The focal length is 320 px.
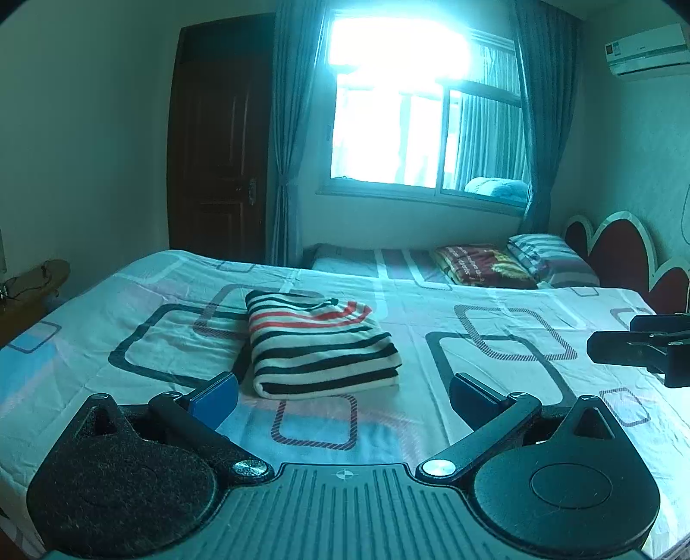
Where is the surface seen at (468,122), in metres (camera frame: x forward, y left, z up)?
(2.112, -0.975, 1.396)

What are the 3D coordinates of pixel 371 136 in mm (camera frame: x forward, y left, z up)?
(2084, -188, 1172)

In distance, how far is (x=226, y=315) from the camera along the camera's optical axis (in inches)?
23.67

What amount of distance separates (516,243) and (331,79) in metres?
1.709

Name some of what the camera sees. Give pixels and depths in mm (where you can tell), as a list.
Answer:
- headboard (621, 254)
- folded striped garment (321, 345): 455 mm
- red folded blanket (479, 265): 1694 mm
- patterned bed sheet (496, 358): 525 mm

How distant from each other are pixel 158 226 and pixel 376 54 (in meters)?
2.027

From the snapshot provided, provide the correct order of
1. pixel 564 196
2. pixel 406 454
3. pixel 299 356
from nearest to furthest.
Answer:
pixel 406 454, pixel 299 356, pixel 564 196

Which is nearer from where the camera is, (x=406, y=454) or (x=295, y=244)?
(x=406, y=454)

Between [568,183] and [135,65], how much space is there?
324.6 centimetres

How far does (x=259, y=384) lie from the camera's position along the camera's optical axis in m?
0.389

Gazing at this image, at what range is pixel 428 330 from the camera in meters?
0.613

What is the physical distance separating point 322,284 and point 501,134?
7.591ft

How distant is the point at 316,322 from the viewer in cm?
52.0

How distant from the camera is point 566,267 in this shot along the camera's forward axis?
158.0 cm

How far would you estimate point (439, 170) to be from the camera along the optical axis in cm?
212.3

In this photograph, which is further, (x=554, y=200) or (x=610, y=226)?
(x=554, y=200)

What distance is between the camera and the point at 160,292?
0.632m

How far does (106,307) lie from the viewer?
0.523 metres
